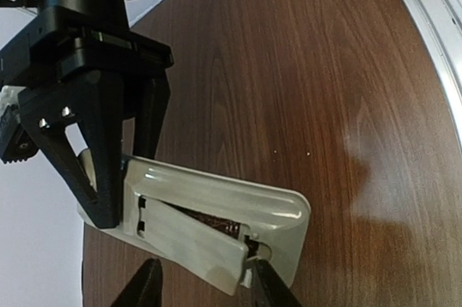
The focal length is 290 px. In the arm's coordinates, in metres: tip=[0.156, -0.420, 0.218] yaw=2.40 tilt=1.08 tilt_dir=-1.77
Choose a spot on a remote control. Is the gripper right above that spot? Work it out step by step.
Remote control: pixel (264, 204)
Where the gripper would land: (239, 269)
Offset right in the image ≈ 0.011 m
Offset up in the image ≈ 0.026 m
Image right, in the arm's axes = (cos(yaw), sin(yaw)) = (cos(2.40), sin(2.40)) = (-0.737, 0.675)
Image up, in the arm's axes = (-sin(yaw), cos(yaw)) = (-0.675, -0.737)
Move = offset right × image right + offset up × image up = 0.011 × (-0.737, 0.675) + 0.026 × (-0.675, -0.737) = (-0.026, -0.012) m
Target = tip + move = (0.156, -0.420) + (-0.026, -0.012) = (0.130, -0.432) m
Distance to move = √((-0.026)² + (-0.012)²) = 0.029 m
Lined up (within 0.02 m)? 0.029 ≥ 0.02, so no
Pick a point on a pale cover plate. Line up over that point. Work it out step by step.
Pale cover plate: pixel (187, 238)
Where the gripper would land: (239, 269)
Offset right in the image ≈ -0.023 m
Offset up in the image ≈ 0.013 m
Image right, in the arm's axes = (cos(yaw), sin(yaw)) = (cos(2.40), sin(2.40)) = (-0.737, 0.675)
Image up, in the arm's axes = (-sin(yaw), cos(yaw)) = (-0.675, -0.737)
Move = offset right × image right + offset up × image up = -0.023 × (-0.737, 0.675) + 0.013 × (-0.675, -0.737) = (0.008, -0.025) m
Target = tip + move = (0.156, -0.420) + (0.008, -0.025) = (0.164, -0.445) m
Distance to move = √(0.008² + (-0.025)²) = 0.026 m
Lined up before moving (within 0.02 m)? 0.026 ≥ 0.02, so no
